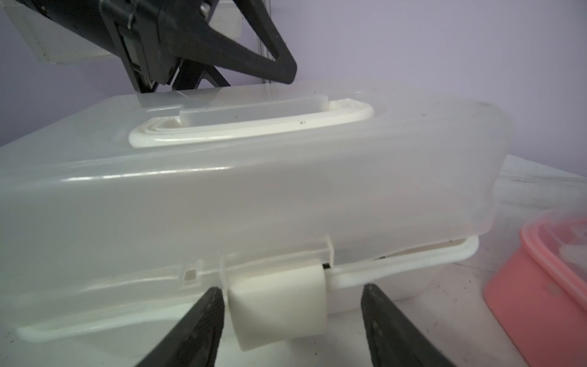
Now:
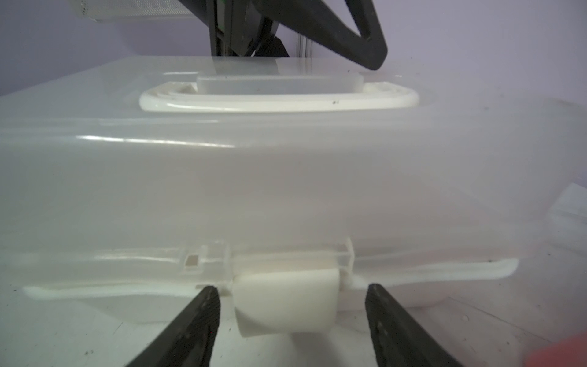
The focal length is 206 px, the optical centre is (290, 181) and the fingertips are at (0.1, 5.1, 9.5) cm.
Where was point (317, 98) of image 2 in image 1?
[287, 119]
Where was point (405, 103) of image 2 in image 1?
[363, 117]
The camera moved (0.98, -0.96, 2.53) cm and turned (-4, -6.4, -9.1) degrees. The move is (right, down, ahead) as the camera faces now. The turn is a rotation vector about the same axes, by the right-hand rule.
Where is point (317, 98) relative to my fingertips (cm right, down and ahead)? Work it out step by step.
Same point in image 1: (287, 119)
Lens distortion: small, but non-square pixels can throw off triangulation
Depth ≈ 8.8 cm
Right of the camera ≈ 1.1 cm
Down from the camera ≈ -3.3 cm
Offset = (right, down, depth) - fingertips = (1.1, -3.3, 8.8) - (0.1, 5.1, 9.5) = (1.0, -8.4, -0.7) cm
If I closed now, would that point be between the fingertips? no
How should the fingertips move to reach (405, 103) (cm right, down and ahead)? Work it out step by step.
Same point in image 1: (363, 117)
Lens distortion: small
With the camera's turn undone = (363, 117) rotated by (4, 6.4, 9.1) degrees = (403, 112)
Disparity in y = 112 - 103 = 9 px, too small to triangulate
Depth ≈ 8.8 cm
Right of the camera ≈ 4.9 cm
Down from the camera ≈ -3.1 cm
Offset = (right, down, depth) - fingertips = (4.9, -3.1, 8.8) - (0.1, 5.1, 9.5) = (4.8, -8.2, -0.7) cm
If I closed now, would that point be between the fingertips? no
